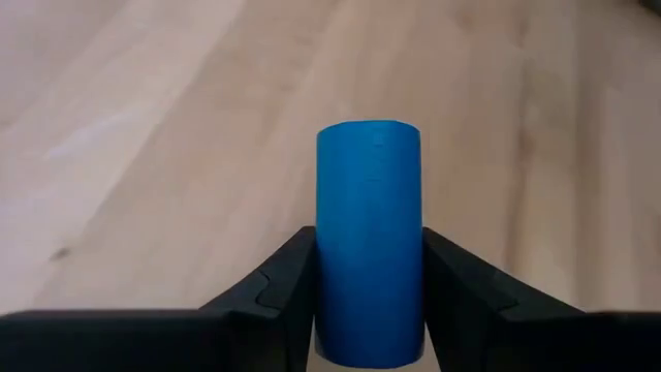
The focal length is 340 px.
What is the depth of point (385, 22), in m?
0.219
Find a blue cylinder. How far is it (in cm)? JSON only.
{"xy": [370, 329], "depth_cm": 8.1}
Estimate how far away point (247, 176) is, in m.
0.155
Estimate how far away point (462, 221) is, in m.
0.182
